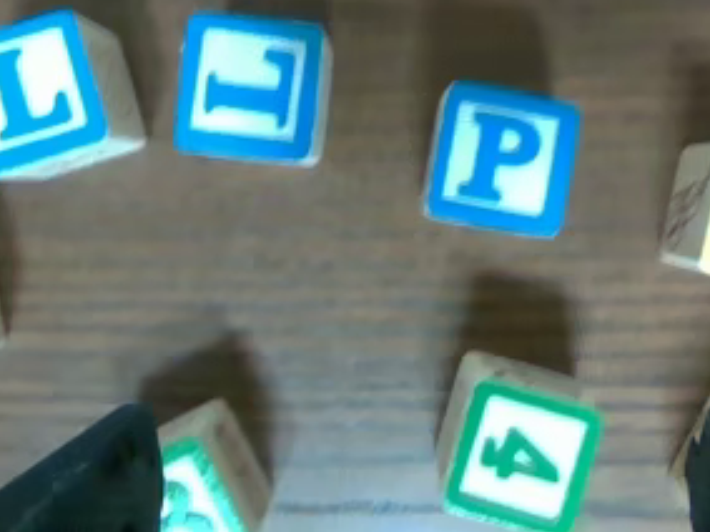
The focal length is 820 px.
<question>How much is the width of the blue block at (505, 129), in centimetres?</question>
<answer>3.1 cm</answer>
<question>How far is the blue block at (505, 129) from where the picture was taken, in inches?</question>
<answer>7.1 in</answer>
